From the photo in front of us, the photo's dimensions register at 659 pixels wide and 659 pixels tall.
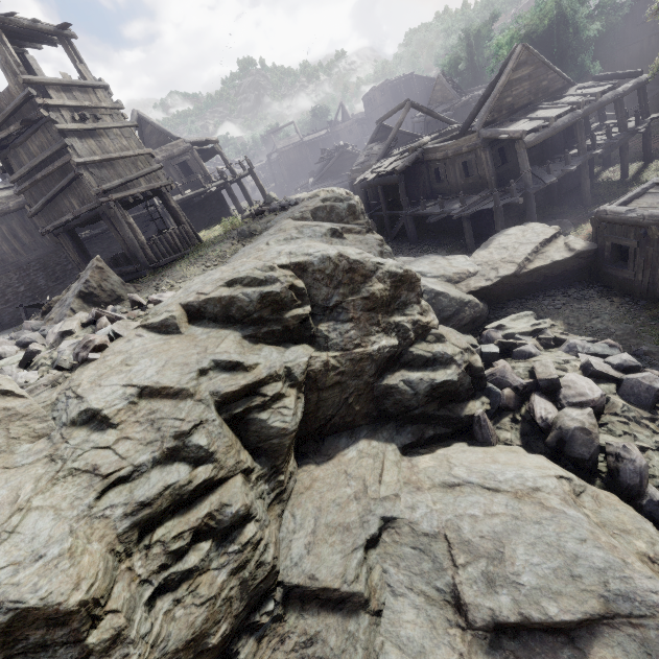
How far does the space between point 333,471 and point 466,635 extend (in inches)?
132

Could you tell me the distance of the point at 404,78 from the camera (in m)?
55.6

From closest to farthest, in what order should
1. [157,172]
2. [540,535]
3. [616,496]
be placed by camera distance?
[540,535]
[616,496]
[157,172]

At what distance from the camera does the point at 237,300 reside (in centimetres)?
707

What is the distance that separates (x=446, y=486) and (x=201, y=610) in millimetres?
4955

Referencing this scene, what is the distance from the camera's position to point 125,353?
5.79 metres

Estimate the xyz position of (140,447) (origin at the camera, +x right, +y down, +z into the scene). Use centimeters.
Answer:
(-267, 167, 470)

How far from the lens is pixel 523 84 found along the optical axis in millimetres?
18729

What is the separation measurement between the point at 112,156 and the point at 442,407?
14.2 metres

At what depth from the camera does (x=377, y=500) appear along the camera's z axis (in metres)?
6.79

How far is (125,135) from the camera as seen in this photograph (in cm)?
1310

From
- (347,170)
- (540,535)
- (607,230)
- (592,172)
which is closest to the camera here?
(540,535)

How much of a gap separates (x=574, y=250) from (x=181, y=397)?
14518 millimetres

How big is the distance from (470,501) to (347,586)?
2788 mm

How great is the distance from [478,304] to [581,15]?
27.5 meters

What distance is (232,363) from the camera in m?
5.99

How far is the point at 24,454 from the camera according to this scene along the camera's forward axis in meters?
4.30

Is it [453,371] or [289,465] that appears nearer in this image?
[289,465]

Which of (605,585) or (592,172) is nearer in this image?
(605,585)

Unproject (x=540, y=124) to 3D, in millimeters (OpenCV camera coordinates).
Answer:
(10764, -10455, 17131)

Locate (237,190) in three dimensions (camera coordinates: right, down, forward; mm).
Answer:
(-15560, -23497, 56452)

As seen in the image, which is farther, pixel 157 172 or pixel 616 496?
pixel 157 172

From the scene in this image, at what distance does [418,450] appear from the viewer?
329 inches
